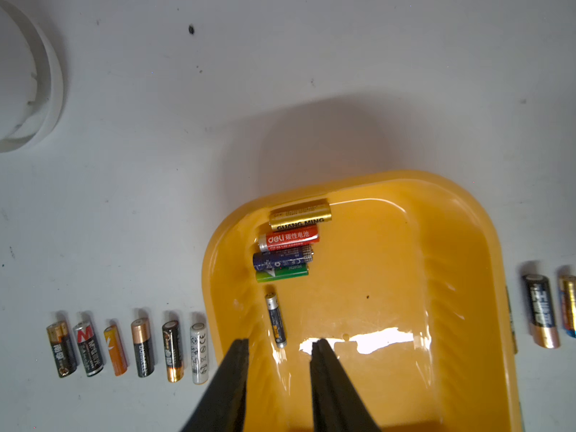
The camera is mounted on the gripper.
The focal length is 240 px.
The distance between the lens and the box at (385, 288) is 19.8 cm.
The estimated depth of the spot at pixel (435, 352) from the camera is 19.9 cm.
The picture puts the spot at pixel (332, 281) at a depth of 20.2 cm.
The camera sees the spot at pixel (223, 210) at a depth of 20.7 cm.
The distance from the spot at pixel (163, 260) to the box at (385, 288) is 19.5 cm.
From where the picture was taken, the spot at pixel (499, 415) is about 14.4 cm away.
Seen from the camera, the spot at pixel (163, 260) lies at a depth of 22.0 cm.
